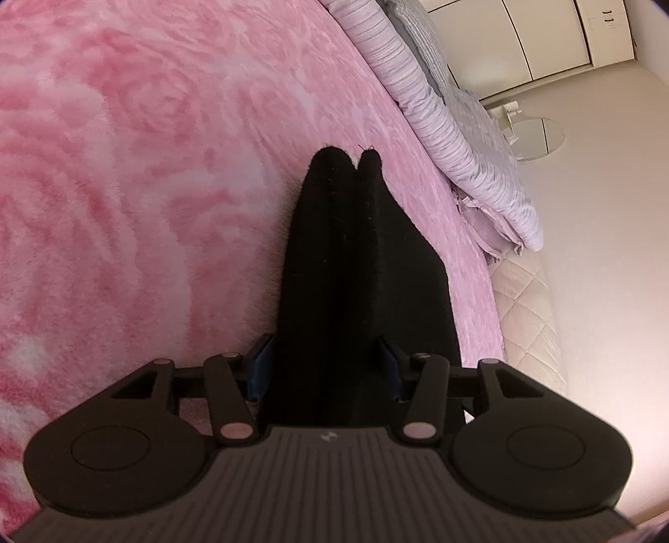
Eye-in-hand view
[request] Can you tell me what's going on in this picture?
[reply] A two-fingered gripper is at a piece of dark folded fabric on a bed with a floral blanket, with rolled bedding and pale cabinets behind.
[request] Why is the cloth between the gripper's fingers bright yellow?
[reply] It isn't yellow; it's black.
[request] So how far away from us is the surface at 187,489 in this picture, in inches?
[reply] About 1.6 inches.
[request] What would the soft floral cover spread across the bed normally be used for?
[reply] Keeping someone warm in bed
